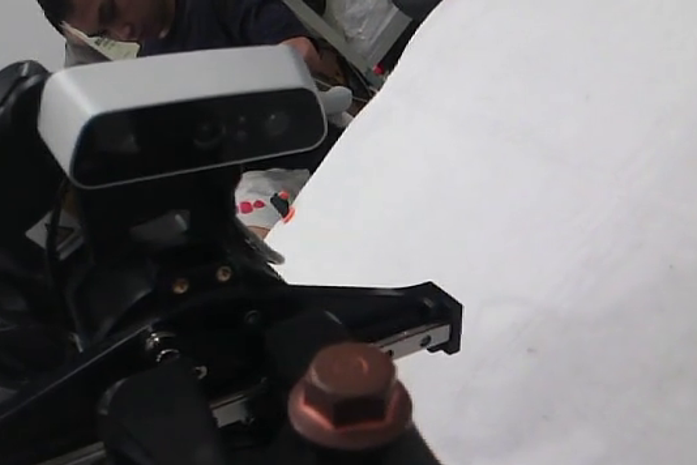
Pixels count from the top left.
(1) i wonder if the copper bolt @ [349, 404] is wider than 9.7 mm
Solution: yes
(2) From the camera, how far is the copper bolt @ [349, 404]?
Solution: 100 mm
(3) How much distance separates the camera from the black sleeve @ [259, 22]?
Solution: 1331 mm
